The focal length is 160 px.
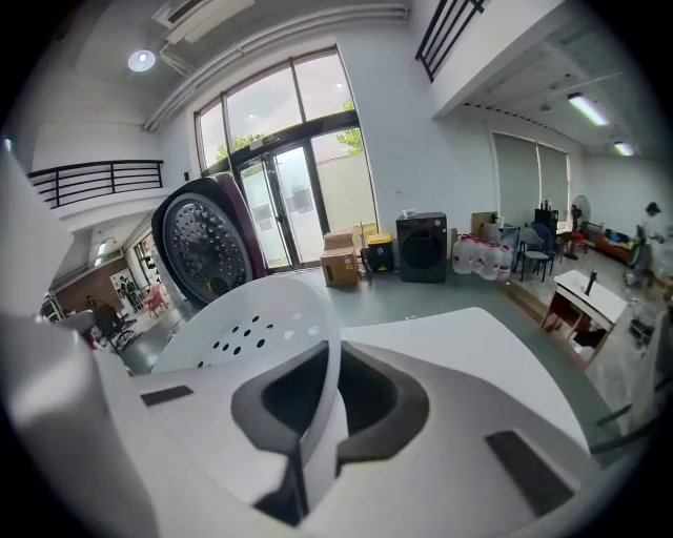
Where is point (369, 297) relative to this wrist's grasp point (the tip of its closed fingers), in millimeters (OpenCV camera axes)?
(411, 357, 1826)

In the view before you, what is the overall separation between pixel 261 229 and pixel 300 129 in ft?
6.84

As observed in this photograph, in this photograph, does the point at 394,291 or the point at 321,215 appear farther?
the point at 321,215

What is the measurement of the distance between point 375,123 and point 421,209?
5.152 feet

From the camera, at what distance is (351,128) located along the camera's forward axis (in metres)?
2.22

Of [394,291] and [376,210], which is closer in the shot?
[394,291]

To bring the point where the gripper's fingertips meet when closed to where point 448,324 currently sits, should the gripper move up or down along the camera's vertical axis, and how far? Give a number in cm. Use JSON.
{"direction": "down", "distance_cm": 12.4}

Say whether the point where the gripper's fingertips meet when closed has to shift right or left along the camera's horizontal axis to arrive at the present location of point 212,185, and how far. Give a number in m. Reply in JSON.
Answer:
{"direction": "left", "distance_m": 0.160}

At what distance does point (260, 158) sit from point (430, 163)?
9.974ft

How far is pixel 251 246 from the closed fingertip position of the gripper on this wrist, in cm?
18.2

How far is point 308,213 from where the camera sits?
2890mm

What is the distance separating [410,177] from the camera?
86.23 inches

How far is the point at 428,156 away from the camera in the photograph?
6.564 feet

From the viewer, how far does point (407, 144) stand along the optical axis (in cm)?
199.1

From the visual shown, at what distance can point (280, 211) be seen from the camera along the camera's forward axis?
2.91 meters

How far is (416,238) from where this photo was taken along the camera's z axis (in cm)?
176.7

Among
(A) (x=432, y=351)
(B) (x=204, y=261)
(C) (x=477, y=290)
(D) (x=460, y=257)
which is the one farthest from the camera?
(D) (x=460, y=257)

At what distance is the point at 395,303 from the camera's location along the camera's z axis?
171.8 centimetres

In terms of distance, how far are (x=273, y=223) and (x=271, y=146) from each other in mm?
1495

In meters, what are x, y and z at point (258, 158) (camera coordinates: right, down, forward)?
(-1.533, -2.079, 2.530)

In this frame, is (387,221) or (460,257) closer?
(460,257)

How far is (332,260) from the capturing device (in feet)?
7.34

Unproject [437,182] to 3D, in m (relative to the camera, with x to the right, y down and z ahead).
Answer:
(1.631, -1.346, 2.136)

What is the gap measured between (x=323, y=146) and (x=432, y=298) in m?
2.92

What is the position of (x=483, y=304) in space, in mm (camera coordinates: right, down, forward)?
(1544, 414, 1295)

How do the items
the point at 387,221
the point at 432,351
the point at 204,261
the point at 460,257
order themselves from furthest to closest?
1. the point at 387,221
2. the point at 460,257
3. the point at 432,351
4. the point at 204,261

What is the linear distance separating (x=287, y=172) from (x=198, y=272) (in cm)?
301.5
